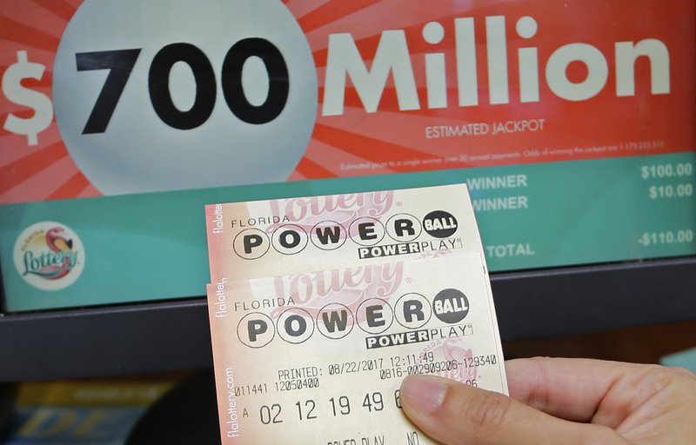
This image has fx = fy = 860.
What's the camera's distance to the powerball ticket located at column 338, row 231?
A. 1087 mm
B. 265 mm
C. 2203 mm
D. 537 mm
B
